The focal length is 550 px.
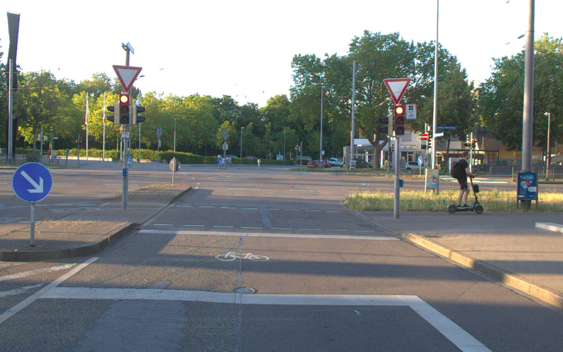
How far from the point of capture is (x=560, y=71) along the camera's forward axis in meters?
66.5

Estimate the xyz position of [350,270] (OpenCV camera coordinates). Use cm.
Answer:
(99, 129, 797)

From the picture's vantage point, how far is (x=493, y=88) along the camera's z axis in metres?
71.3

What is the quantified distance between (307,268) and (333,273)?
1.59 ft

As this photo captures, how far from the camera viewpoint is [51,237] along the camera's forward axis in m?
9.11

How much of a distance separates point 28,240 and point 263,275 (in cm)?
398

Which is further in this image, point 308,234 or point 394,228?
point 394,228

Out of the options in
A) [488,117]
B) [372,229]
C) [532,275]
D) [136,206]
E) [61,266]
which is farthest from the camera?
[488,117]

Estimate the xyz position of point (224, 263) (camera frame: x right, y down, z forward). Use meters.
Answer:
(-0.84, 1.22, 8.14)

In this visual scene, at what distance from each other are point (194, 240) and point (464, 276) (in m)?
4.91

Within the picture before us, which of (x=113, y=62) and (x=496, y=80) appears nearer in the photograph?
(x=113, y=62)

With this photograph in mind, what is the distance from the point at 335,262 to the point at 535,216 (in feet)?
32.1

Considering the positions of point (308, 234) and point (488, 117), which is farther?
point (488, 117)

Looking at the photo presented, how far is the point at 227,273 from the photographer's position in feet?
24.4

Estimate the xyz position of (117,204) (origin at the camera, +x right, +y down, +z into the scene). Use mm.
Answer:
(-5062, 833, 16938)

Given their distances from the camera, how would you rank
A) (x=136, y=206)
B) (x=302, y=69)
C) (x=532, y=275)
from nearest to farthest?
(x=532, y=275) < (x=136, y=206) < (x=302, y=69)

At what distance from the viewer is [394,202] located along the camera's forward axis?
757 inches

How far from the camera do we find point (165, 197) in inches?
733

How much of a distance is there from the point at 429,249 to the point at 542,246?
75.4 inches

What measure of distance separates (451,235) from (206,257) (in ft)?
17.7

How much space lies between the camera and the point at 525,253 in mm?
9114

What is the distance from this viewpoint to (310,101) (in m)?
67.9

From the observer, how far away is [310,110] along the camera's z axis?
68.0m
